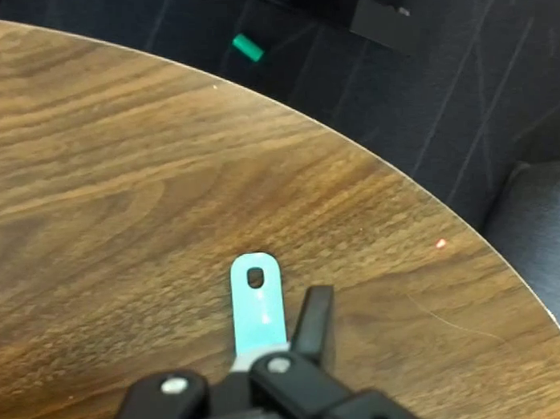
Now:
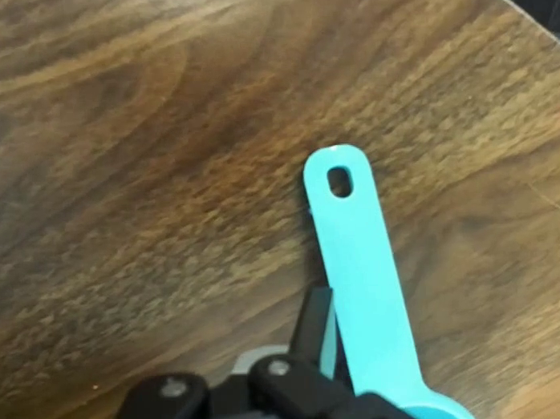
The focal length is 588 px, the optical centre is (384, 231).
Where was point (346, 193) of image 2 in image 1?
[259, 286]
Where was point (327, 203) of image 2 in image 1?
[244, 291]
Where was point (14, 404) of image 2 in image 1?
[17, 400]
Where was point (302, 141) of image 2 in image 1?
[234, 247]
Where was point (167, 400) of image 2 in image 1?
on the gripper
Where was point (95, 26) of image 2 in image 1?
[109, 167]
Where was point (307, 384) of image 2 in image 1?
on the gripper
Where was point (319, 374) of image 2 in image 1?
on the gripper
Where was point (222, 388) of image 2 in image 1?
on the gripper
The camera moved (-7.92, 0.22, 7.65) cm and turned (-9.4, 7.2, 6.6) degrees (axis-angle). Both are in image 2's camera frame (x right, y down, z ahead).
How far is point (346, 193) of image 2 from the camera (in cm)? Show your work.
Same point in image 1: (259, 286)
Lens distortion: small
With the camera's turn undone = (259, 286) rotated by (9.4, -7.2, -6.6) degrees = (182, 208)
Parallax in x = 182 − 346 = -164 px
Pixels from centre = 182 − 384 = -202 px
Depth = (focal length × move right − pixels from centre × move ahead) ÷ parallax = (588 × (-7.92) − (-202) × 7.65) ÷ (-164) = (-4656.96 − (-1545.3)) ÷ (-164) = -3111.66 ÷ (-164) = 19.0 cm
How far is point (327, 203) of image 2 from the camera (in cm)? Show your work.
Same point in image 1: (244, 291)
Lens distortion: small
With the camera's turn undone = (244, 291) rotated by (9.4, -7.2, -6.6) degrees = (167, 215)
Parallax in x = 167 − 327 = -160 px
Pixels from centre = 167 − 384 = -217 px
Depth = (focal length × move right − pixels from centre × move ahead) ÷ parallax = (588 × (-7.92) − (-217) × 7.65) ÷ (-160) = (-4656.96 − (-1660.05)) ÷ (-160) = -2996.91 ÷ (-160) = 18.7 cm
